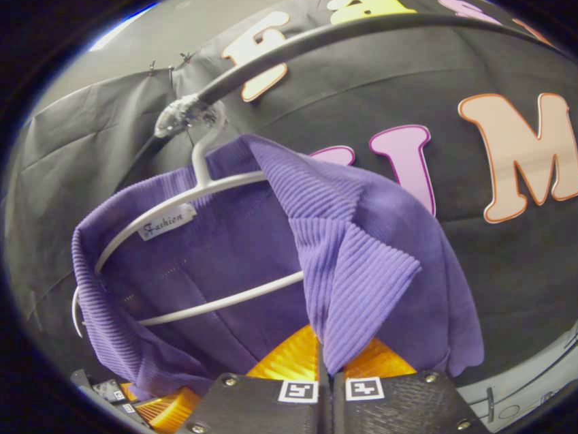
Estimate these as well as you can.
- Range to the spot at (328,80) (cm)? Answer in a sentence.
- The spot at (328,80) has a depth from the camera of 39.5 centimetres.
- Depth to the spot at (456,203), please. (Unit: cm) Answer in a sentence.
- The z-distance from the camera to the spot at (456,203) is 33.8 centimetres.
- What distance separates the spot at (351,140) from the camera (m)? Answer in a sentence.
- Seen from the camera, the spot at (351,140) lies at a depth of 0.419 metres.
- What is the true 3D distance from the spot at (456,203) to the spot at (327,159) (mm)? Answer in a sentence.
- As the crow flies, the spot at (456,203) to the spot at (327,159) is 298 millimetres.
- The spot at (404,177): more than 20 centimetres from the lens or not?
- Yes.
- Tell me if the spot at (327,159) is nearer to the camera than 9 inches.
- No.
